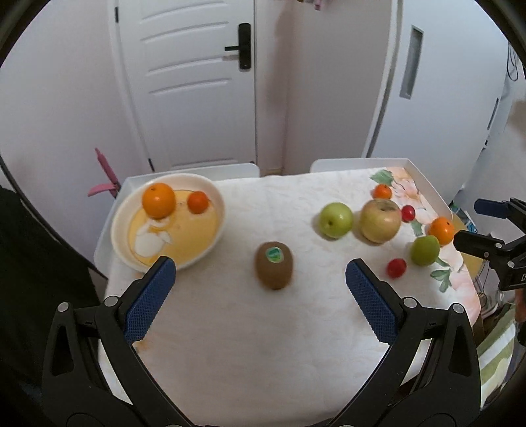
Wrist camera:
Q1. If a scanner moves across this frame right to left, which of the kiwi or the yellowish apple gets scanned earlier?
A1. the yellowish apple

Q2. To put the small mandarin at pixel column 197, row 202 on the opposite side of the yellowish apple in the camera's view, should it be moved left or right?
A2. right

